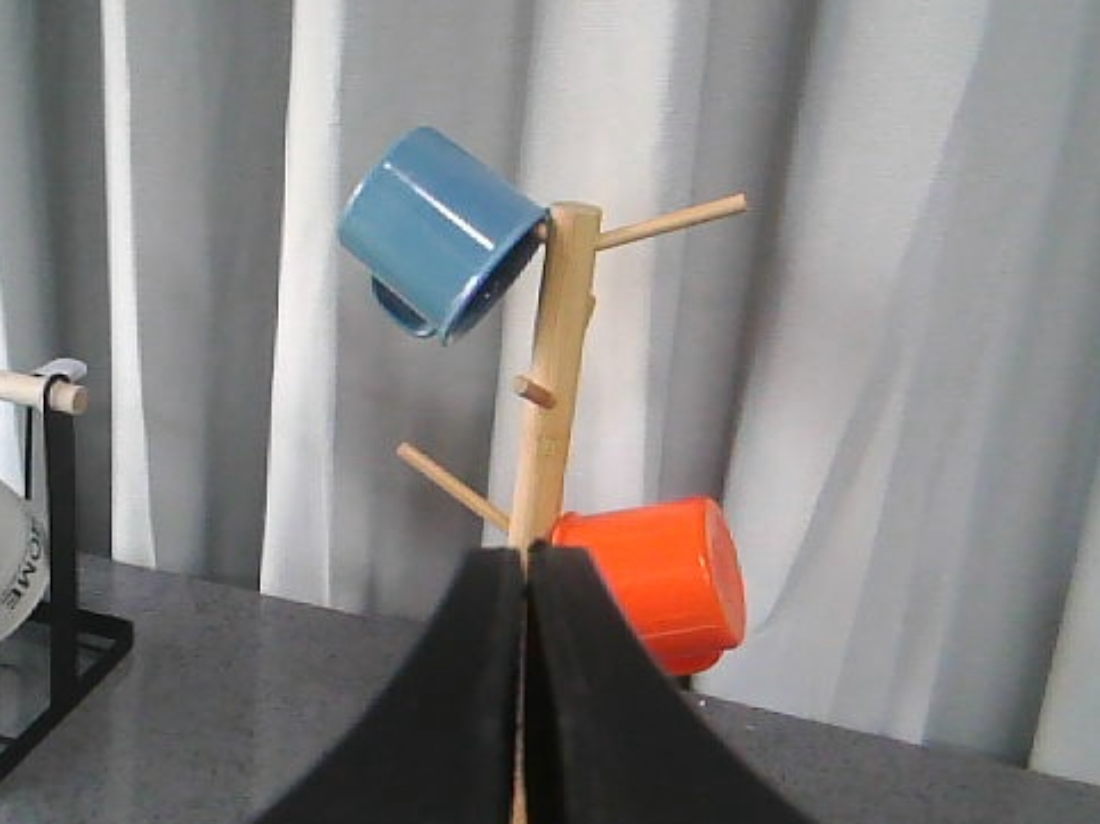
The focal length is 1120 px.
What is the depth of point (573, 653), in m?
0.090
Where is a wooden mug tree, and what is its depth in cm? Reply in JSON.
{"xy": [576, 240], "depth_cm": 45.9}
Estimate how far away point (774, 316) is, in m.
0.576
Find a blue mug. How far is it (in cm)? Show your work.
Location: (439, 229)
Edge pixels: (359, 184), (503, 289)
Apparent span = √((503 - 359)² + (289 - 184)²) = 178 px
True span ≈ 7.4 cm
Distance = focal length · true span / apparent span = 1120 · 7.4 / 178 = 46.6 cm
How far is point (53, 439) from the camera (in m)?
0.529
